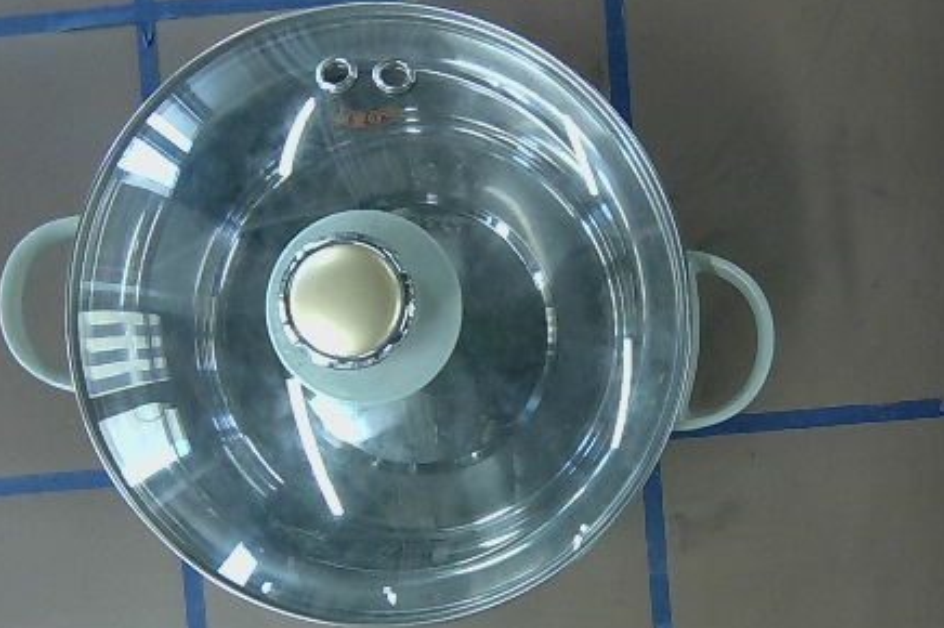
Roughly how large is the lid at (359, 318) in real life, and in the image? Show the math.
Physical span ≈ 24.0 cm
Opposite edges: (77, 389), (675, 239)
Apparent span = √((675 − 77)² + (389 − 239)²) = 617 px
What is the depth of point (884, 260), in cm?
51.8
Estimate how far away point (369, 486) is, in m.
0.448
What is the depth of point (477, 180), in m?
0.443
